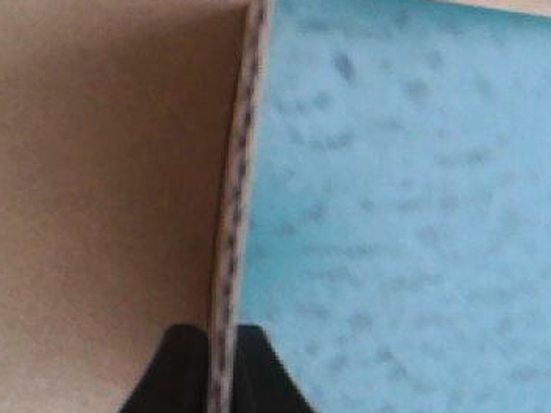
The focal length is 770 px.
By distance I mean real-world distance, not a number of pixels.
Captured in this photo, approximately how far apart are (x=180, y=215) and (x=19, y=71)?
4.1 centimetres

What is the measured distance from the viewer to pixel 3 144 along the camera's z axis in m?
0.140

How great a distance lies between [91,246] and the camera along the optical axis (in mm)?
148

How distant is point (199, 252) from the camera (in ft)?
0.503

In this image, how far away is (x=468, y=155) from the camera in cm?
16.4

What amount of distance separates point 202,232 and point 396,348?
49 millimetres

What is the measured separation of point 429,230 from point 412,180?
0.038ft

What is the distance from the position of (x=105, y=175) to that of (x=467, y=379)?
3.54 inches

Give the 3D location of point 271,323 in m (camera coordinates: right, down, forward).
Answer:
(-0.001, 0.024, 0.160)

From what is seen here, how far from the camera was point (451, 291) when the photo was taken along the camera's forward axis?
169mm

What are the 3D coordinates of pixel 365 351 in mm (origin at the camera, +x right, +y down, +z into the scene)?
(19, 30, 167)

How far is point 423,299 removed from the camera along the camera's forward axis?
0.168 m

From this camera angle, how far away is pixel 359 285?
0.163m

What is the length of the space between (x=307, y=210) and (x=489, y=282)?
1.72 inches

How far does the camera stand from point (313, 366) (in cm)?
16.4

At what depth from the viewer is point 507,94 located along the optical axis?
0.163 metres

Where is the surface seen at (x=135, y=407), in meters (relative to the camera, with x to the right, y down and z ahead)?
(-0.017, 0.024, 0.092)

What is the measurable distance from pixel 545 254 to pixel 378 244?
0.038 m
